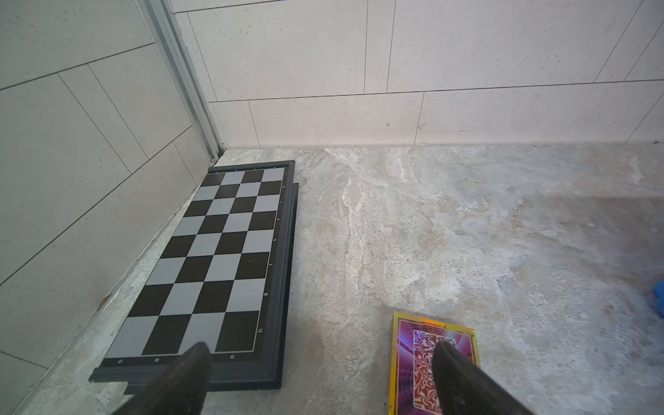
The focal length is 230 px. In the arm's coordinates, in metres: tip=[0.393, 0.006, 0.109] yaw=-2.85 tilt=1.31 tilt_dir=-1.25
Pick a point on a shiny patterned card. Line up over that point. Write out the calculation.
Shiny patterned card: at (418, 333)
Where the gripper would land: (339, 403)
Gap right in the image ~ 0.061 m
Gap up in the image ~ 0.035 m
Image right, in the arm's axes = (cos(yaw), sin(yaw)) = (cos(-2.85), sin(-2.85)) = (-0.958, -0.287)
Image up, in the arm's axes = (-sin(yaw), cos(yaw)) = (0.287, -0.958)
Move = gap right * image right + gap up * image up = 0.061 * (-0.958, -0.287) + 0.035 * (0.287, -0.958) = (-0.048, -0.051) m
Target = tip + move = (0.393, 0.006) + (-0.048, -0.051) = (0.345, -0.045) m
Distance to move = sqrt((-0.048)**2 + (-0.051)**2) = 0.070 m
Lined up before moving (within 0.02 m)? 0.070 >= 0.02, so no
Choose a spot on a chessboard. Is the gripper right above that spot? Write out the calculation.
Chessboard: at (213, 296)
Where the gripper would land: (339, 403)
Gap right in the image ~ -0.098 m
Gap up in the image ~ 0.062 m
Image right, in the arm's axes = (cos(yaw), sin(yaw)) = (cos(-2.85), sin(-2.85)) = (-0.958, -0.287)
Image up, in the arm's axes = (-sin(yaw), cos(yaw)) = (0.287, -0.958)
Move = gap right * image right + gap up * image up = -0.098 * (-0.958, -0.287) + 0.062 * (0.287, -0.958) = (0.112, -0.031) m
Target = tip + move = (0.393, 0.006) + (0.112, -0.031) = (0.505, -0.025) m
Distance to move = sqrt(0.112**2 + (-0.031)**2) = 0.116 m
Lined up (within 0.02 m)? 0.116 >= 0.02, so no
